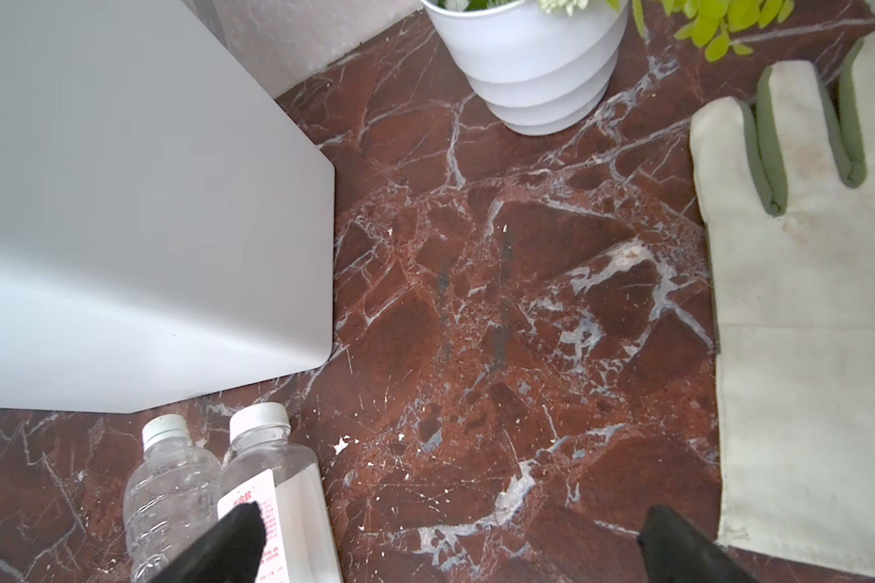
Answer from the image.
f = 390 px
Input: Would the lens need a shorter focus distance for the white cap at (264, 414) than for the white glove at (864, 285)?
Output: No.
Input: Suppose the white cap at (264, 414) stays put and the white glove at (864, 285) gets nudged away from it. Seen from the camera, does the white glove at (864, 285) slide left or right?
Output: Right.
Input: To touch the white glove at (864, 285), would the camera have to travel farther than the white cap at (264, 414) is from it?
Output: No.
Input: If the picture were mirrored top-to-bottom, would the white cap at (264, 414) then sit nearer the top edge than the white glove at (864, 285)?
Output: Yes.
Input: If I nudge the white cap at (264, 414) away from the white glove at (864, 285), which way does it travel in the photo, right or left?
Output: Left.
